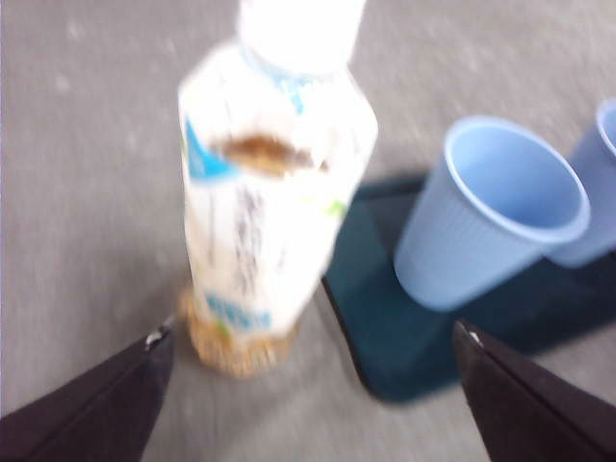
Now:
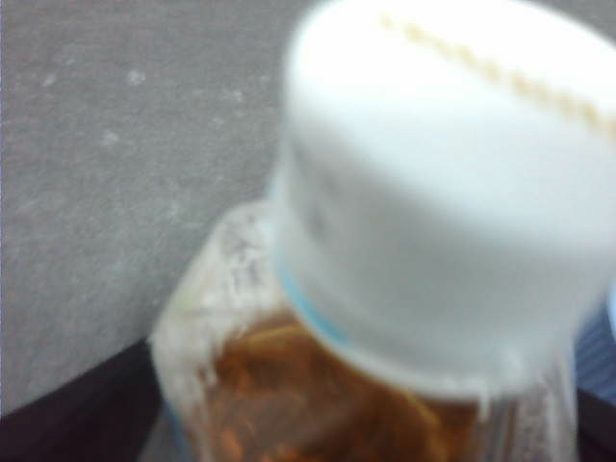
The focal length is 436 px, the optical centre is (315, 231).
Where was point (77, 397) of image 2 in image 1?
on the gripper
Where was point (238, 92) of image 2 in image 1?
[166, 49]
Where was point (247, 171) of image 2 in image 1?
hidden
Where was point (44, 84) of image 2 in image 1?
out of view
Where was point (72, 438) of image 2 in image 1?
on the gripper
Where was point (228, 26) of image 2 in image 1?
out of view
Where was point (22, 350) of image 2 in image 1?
[18, 255]
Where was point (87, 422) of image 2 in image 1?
on the gripper
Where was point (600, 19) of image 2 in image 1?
out of view
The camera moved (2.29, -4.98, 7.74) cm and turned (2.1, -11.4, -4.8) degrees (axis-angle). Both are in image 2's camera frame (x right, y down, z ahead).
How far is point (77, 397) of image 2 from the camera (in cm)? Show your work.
In image 1: it moves with the camera, so can't triangulate
Depth by eye ≈ 8.6 cm
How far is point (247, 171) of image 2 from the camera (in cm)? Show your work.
In image 1: hidden, so can't triangulate
Depth by eye ≈ 31.5 cm
